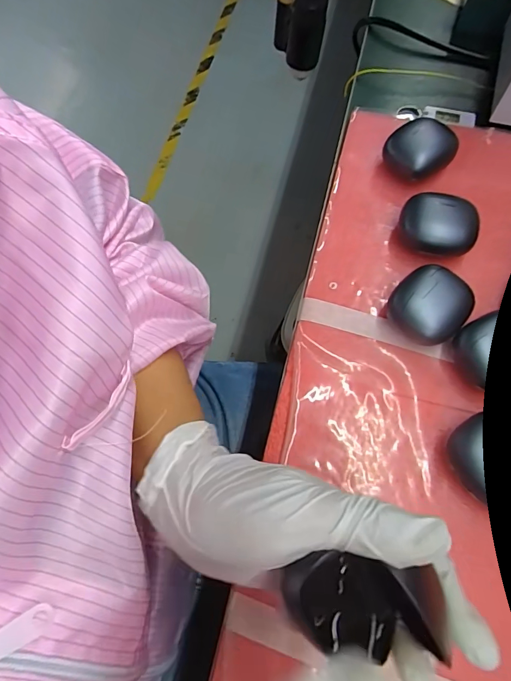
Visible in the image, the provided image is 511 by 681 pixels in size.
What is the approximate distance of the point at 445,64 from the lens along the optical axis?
418mm

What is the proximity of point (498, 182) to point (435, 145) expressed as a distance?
2.55 inches

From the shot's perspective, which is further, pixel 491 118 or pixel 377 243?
pixel 491 118

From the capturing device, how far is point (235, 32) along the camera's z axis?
1.576 m

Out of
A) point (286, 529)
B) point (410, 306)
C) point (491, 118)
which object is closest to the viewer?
point (286, 529)

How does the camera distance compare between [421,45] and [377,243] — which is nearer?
[377,243]

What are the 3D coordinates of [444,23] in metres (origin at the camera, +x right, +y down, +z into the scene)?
(0.209, -0.351, 0.443)

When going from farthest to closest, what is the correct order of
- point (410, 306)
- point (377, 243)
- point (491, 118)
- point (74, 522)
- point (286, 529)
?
1. point (491, 118)
2. point (377, 243)
3. point (410, 306)
4. point (74, 522)
5. point (286, 529)

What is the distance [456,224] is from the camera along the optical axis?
29.9 cm

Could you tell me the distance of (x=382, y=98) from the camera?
16.06 inches

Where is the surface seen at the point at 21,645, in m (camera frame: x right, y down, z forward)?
(-0.088, 0.115, 0.151)

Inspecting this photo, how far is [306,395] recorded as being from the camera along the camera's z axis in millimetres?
282

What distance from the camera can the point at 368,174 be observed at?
1.156 feet

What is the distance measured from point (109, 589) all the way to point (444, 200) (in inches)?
12.80

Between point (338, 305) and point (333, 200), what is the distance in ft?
0.329

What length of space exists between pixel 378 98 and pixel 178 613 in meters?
0.494

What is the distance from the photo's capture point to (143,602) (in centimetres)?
18.5

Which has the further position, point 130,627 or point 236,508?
point 130,627

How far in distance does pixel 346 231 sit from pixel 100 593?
29.3cm

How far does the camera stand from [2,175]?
0.135m

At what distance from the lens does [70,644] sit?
0.529 ft

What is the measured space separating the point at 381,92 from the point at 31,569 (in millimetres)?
477

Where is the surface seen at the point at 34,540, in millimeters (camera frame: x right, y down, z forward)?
(-91, 83, 165)
